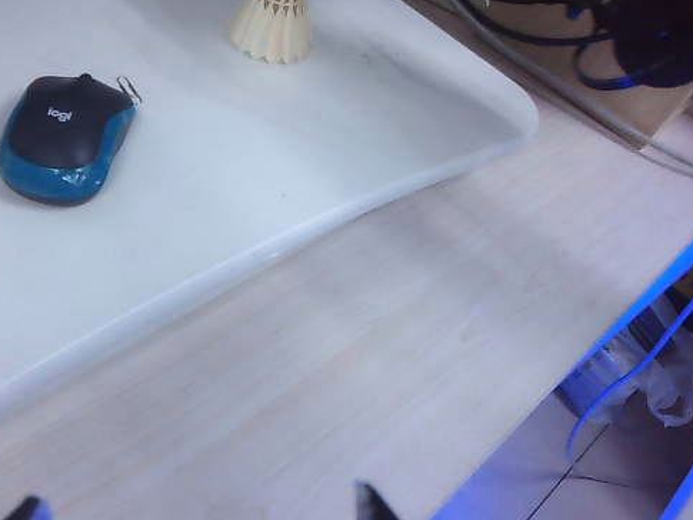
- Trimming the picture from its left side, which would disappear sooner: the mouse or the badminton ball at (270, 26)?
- the mouse
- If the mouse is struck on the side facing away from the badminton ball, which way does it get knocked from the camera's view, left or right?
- right
